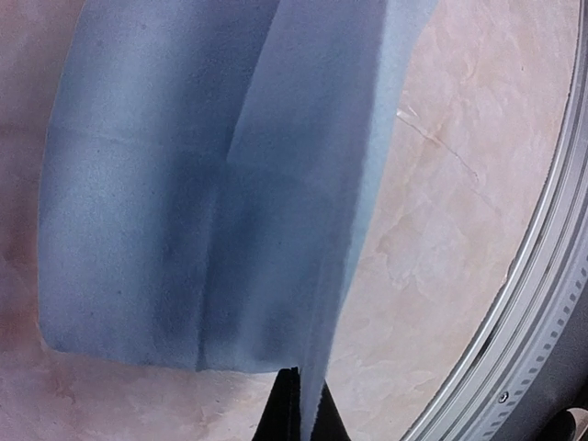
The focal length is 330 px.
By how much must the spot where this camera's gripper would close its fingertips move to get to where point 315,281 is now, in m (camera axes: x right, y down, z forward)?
(0.005, -0.031, 0.010)

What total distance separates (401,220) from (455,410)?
14.8cm

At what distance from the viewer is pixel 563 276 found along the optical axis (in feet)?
0.562

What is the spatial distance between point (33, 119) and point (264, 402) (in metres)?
0.131

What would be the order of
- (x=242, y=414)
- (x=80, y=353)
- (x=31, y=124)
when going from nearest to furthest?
1. (x=31, y=124)
2. (x=80, y=353)
3. (x=242, y=414)

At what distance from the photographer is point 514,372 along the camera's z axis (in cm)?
17.8

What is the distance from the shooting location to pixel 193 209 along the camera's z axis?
9.2 cm

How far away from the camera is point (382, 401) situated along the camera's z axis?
141 millimetres

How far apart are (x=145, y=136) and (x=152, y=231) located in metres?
0.028

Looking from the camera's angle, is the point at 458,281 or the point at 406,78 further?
the point at 458,281

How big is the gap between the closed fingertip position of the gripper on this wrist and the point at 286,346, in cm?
1.4

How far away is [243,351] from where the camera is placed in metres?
0.107

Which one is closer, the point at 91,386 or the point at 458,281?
the point at 91,386

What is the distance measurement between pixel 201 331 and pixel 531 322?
204 millimetres

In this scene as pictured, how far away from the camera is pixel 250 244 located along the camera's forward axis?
0.321ft

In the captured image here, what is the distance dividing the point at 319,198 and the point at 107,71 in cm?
7.4

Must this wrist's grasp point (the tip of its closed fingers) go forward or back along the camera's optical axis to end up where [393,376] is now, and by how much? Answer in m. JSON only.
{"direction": "forward", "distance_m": 0.043}

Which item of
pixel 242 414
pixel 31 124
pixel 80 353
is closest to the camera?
pixel 31 124

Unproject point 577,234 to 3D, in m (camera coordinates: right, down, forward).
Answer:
(0.198, 0.009, 0.167)

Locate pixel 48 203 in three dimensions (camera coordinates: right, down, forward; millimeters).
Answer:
(-73, -5, 77)

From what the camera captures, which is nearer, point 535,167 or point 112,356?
point 112,356

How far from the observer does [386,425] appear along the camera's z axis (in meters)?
0.149

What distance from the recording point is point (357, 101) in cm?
9.7

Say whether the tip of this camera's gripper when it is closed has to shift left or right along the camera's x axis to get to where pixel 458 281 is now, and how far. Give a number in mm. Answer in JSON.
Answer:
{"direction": "right", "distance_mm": 74}

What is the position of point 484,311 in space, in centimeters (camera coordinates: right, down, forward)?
(10.1, 4.8, 14.9)

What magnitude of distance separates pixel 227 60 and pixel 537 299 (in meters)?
0.218

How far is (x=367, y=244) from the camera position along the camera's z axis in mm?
113
